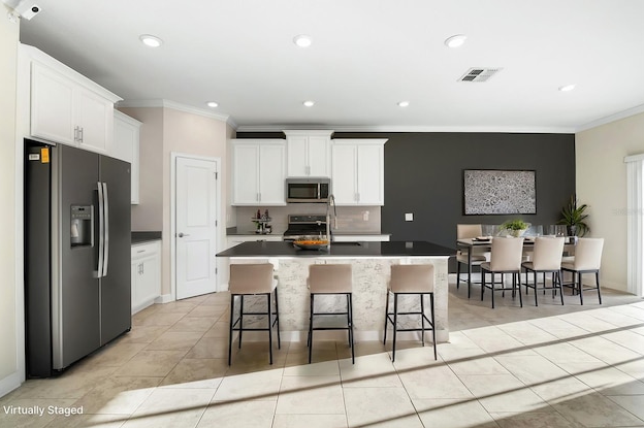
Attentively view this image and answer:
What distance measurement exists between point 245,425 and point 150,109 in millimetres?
4210

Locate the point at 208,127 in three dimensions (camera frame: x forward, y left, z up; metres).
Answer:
(5.12, 1.73, 1.32)

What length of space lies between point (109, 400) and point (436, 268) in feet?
9.23

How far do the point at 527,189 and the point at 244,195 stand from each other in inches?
199

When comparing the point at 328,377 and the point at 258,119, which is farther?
the point at 258,119

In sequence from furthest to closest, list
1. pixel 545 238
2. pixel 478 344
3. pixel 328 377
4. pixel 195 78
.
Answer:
1. pixel 545 238
2. pixel 195 78
3. pixel 478 344
4. pixel 328 377

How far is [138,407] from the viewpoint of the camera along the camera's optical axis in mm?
2204

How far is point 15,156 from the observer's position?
2.37m

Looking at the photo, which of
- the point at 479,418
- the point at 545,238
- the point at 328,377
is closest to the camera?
the point at 479,418

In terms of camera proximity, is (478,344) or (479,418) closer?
(479,418)

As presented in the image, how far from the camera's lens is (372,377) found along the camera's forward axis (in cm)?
258

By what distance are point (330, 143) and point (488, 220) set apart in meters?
3.16

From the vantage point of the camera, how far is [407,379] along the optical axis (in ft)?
8.42

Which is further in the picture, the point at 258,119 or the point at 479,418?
the point at 258,119

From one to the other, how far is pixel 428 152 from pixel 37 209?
5509 mm

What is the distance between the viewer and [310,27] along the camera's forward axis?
273 cm

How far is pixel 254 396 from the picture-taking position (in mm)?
2326

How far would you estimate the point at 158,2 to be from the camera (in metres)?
2.42

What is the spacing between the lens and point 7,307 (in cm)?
231

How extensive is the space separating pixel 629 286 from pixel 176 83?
700 cm

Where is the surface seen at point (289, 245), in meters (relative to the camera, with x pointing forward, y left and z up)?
(3.63, 0.35, -0.34)

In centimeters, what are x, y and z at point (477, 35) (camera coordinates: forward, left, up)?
(288, -133, 153)

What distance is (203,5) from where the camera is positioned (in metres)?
2.46
